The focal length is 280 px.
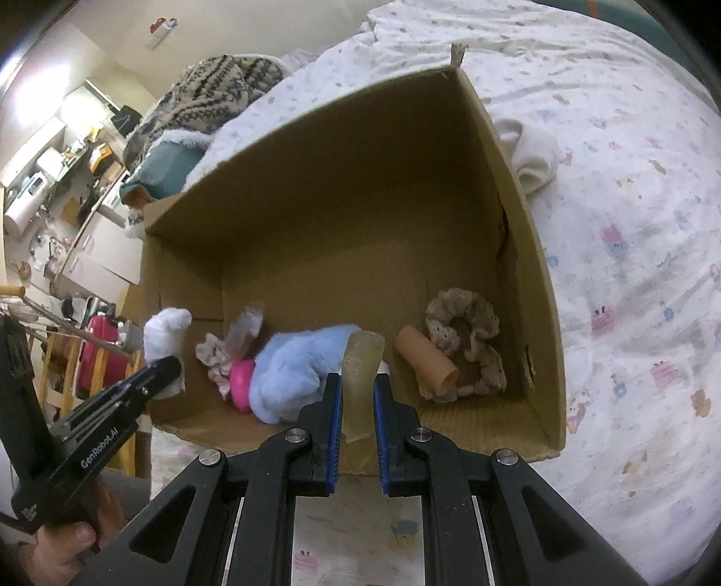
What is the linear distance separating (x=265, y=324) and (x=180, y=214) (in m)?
0.13

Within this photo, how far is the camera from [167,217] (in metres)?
0.19

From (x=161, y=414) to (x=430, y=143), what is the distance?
298 mm

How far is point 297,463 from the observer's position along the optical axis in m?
0.07

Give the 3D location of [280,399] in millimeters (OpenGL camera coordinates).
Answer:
(-45, -50, -150)

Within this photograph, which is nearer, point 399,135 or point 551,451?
point 551,451

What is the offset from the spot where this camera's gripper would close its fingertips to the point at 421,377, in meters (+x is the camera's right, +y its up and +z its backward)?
(0.039, -0.004, -0.040)

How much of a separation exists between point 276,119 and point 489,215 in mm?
597

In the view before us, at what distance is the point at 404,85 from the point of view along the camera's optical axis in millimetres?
105

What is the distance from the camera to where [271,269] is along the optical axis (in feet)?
0.83

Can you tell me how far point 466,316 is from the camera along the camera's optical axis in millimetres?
173

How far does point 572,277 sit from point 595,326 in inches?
1.63

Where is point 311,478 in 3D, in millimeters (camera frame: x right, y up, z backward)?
(-13, -44, -64)

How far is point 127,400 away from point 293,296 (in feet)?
0.53

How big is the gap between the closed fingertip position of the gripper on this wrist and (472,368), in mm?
85

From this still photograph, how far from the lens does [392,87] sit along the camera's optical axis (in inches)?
4.21

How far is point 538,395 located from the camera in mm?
105

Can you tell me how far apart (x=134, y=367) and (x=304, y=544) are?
4.964 ft

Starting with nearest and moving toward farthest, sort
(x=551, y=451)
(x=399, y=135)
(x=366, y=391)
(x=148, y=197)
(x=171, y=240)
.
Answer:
(x=551, y=451), (x=366, y=391), (x=399, y=135), (x=171, y=240), (x=148, y=197)

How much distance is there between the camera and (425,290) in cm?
19.3

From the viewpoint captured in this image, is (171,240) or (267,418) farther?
(171,240)

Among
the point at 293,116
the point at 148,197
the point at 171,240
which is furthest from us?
the point at 293,116

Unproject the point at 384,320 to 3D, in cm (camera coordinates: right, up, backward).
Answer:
(1.9, -0.6, -20.2)

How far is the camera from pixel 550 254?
176 millimetres

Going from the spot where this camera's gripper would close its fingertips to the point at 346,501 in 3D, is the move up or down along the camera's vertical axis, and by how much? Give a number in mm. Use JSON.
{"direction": "down", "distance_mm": 103}

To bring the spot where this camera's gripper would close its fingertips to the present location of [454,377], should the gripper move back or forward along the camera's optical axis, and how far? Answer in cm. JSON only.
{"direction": "forward", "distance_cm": 2.8}

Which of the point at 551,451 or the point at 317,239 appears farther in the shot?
the point at 317,239
